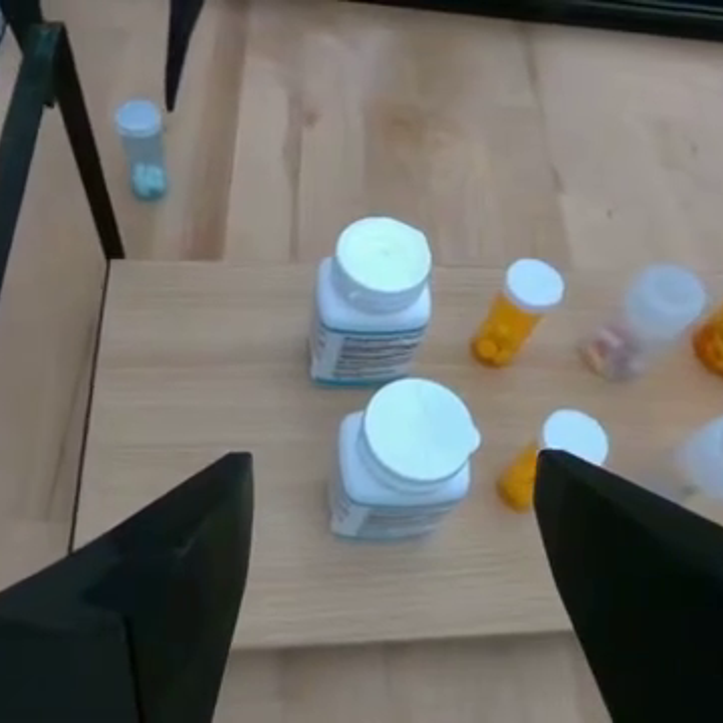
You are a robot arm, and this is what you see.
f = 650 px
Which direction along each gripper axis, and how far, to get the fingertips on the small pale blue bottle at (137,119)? 0.126 m to the left / 0.058 m up / 0.313 m forward
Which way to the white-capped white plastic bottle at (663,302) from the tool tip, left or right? right
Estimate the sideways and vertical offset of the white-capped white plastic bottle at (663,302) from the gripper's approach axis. 0.141 m to the right / 0.021 m down
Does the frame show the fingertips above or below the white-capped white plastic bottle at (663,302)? below
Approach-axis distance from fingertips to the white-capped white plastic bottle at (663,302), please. 0.192 m
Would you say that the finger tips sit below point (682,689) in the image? no
